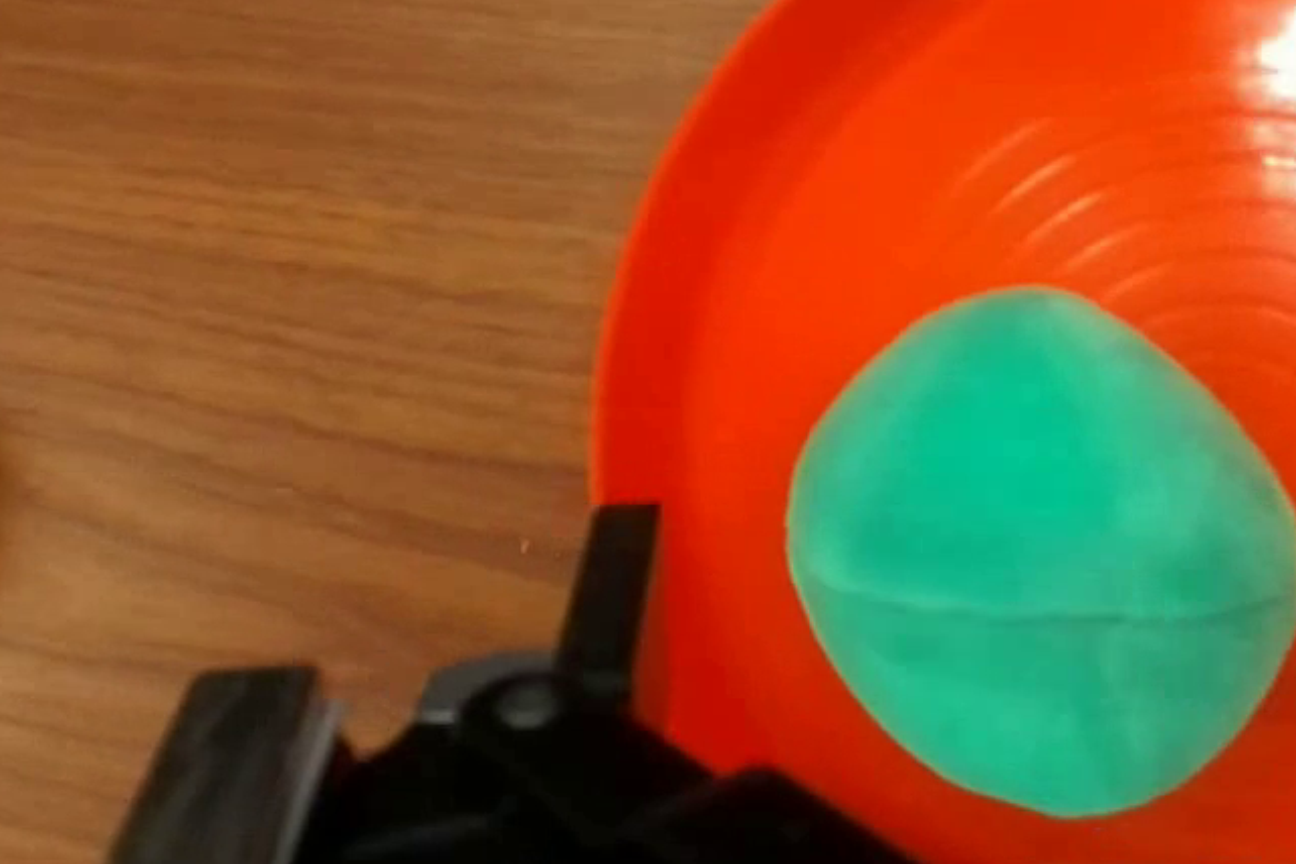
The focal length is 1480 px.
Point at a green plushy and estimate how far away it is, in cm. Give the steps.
Location: (1046, 554)
Opposite edges: (858, 374), (1228, 744)
Apparent size = √((1228 − 858)² + (744 − 374)²) = 523 px
Actual size ≈ 6.5 cm
Distance from the camera = focal length × actual size / apparent size = 1480 × 6.5 / 523 = 18.4 cm
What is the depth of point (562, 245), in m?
0.262
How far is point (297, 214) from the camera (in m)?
0.275
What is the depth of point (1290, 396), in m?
0.221
